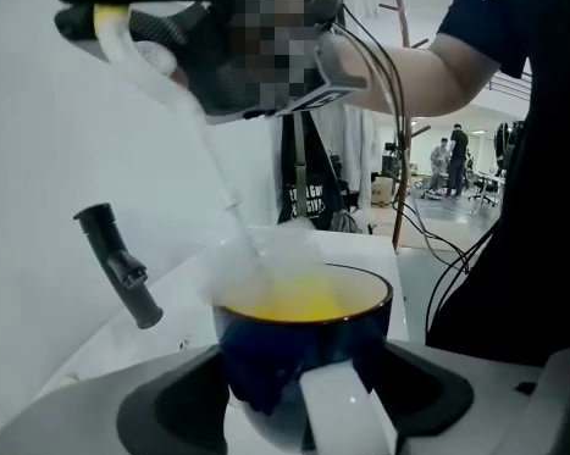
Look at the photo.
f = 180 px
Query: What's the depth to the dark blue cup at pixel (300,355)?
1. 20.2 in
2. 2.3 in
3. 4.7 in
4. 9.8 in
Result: 2
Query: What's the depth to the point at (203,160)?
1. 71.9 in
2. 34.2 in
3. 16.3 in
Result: 3
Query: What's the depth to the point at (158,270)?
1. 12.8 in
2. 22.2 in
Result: 1
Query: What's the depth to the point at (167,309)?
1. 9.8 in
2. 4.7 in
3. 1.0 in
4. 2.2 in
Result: 1
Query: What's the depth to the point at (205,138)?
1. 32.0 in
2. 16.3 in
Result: 2
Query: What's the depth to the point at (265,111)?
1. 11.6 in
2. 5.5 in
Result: 2
